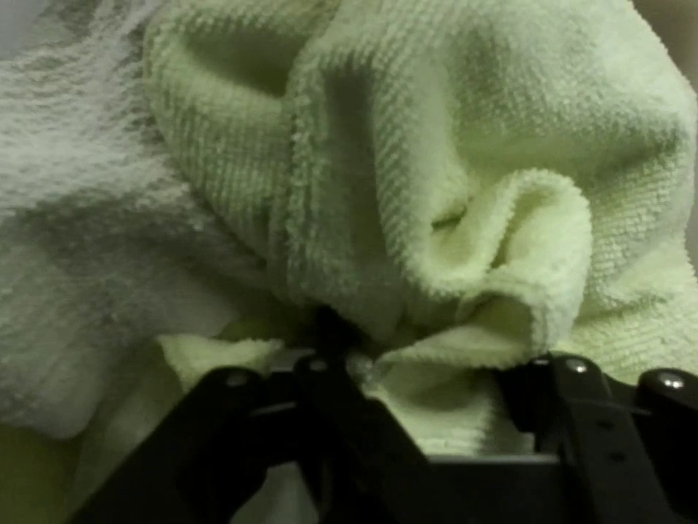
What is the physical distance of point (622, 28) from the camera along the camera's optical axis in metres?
0.13

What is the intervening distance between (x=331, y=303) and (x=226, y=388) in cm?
3.3

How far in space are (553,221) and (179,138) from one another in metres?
0.09

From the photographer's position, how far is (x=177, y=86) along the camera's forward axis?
12.2 cm

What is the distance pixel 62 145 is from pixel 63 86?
0.70 inches

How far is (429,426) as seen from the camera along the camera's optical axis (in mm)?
123

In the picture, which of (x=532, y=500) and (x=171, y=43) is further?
(x=171, y=43)

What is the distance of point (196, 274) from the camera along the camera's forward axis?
13.5cm

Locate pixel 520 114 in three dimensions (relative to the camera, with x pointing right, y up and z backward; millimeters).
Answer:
(38, 33, -122)

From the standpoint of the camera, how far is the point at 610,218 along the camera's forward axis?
0.440 feet

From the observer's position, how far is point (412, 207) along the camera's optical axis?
11.8 centimetres

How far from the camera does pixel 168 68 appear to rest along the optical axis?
0.401 feet

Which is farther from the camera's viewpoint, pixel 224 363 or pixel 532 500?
pixel 224 363

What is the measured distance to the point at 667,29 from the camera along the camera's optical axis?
0.21m

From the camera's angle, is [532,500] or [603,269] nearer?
[532,500]

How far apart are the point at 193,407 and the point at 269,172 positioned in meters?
0.05

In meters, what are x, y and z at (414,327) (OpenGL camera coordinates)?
(0.016, -0.016, -0.131)

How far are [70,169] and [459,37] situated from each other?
0.09 metres

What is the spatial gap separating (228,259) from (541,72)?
0.08 metres

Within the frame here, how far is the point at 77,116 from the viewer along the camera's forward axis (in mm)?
129

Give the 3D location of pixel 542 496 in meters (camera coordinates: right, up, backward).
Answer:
(0.032, -0.038, -0.089)
